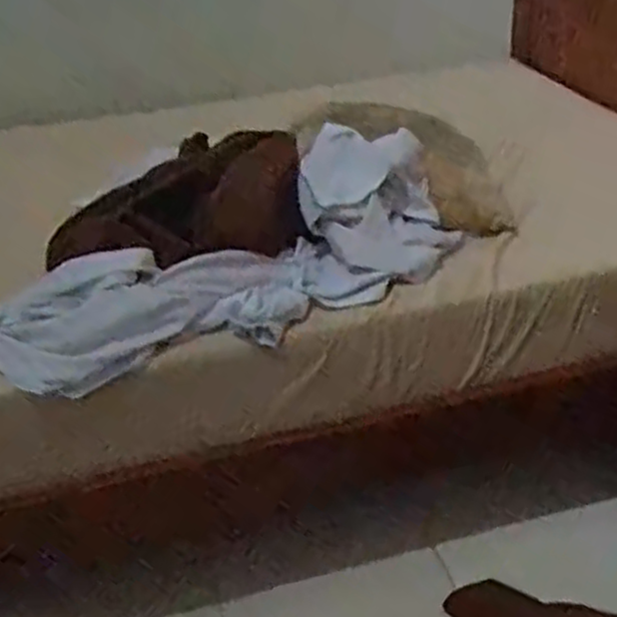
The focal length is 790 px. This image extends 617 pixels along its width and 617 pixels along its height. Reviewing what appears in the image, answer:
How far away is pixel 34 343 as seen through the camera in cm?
110.2

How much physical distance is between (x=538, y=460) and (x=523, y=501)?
80 mm

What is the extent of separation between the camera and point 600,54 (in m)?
1.689

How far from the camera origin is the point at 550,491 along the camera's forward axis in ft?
4.481

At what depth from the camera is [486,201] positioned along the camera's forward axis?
54.03 inches

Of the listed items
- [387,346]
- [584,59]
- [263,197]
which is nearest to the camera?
[387,346]

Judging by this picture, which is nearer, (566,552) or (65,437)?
(65,437)

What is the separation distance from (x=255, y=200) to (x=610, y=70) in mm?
883

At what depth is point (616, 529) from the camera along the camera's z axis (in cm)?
137.3

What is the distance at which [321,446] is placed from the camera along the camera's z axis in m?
1.224

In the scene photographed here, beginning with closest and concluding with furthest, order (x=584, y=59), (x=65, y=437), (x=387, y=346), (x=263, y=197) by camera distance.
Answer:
(x=65, y=437) → (x=387, y=346) → (x=263, y=197) → (x=584, y=59)

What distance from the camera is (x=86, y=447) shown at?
108.0 cm

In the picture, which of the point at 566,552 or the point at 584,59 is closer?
the point at 566,552

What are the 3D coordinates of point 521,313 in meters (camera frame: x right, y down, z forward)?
(0.331, 0.009, 1.227)

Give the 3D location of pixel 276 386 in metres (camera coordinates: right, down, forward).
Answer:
(-0.047, 0.114, 1.146)

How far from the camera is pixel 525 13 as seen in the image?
1888 mm

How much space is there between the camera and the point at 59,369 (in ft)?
3.516

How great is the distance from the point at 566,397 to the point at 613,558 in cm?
31.3

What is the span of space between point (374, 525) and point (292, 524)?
0.487ft

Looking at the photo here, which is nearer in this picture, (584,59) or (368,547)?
(368,547)

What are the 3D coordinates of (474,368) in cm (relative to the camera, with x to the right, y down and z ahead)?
(26.4, 9.6, 124.9)

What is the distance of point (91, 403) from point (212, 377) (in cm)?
16.8

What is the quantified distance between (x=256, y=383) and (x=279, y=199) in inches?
13.20
